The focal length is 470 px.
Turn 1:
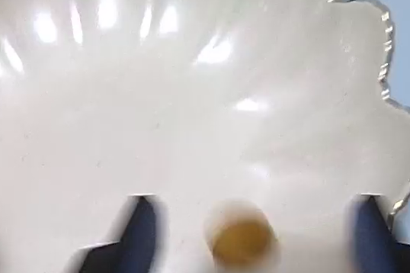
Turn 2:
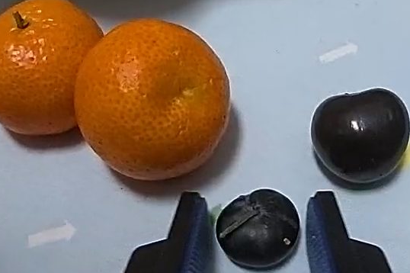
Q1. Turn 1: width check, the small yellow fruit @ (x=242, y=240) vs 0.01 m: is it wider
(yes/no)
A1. yes

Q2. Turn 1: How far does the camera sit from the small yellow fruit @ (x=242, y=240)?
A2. about 0.196 m

